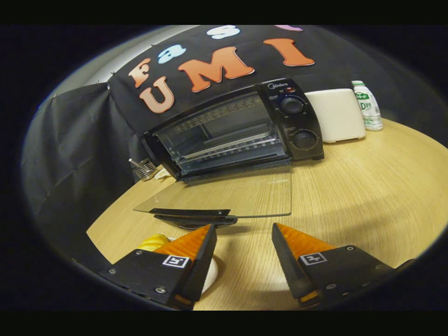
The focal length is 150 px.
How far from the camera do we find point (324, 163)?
0.734 ft

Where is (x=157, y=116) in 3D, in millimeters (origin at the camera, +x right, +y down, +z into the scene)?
(-478, -408, 925)

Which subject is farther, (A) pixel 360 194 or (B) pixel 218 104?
(B) pixel 218 104

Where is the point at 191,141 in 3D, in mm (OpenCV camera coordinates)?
(-105, -97, 462)

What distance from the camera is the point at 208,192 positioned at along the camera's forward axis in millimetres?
320

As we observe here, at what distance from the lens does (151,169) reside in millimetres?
720

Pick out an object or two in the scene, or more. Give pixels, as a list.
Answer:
- toaster oven (239, 127)
- plate (211, 275)

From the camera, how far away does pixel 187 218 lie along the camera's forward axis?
0.19 meters

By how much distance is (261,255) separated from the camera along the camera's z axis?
13.0 centimetres

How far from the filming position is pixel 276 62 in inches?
19.35

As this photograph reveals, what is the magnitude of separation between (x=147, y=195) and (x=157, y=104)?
0.73 m

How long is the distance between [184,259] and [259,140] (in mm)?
285

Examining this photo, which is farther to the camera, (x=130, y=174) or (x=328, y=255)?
(x=130, y=174)

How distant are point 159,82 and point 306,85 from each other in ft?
2.80

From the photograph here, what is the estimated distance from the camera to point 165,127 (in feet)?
1.07

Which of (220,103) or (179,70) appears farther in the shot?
(179,70)

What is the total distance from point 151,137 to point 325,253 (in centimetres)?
40.3

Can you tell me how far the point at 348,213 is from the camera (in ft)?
0.40
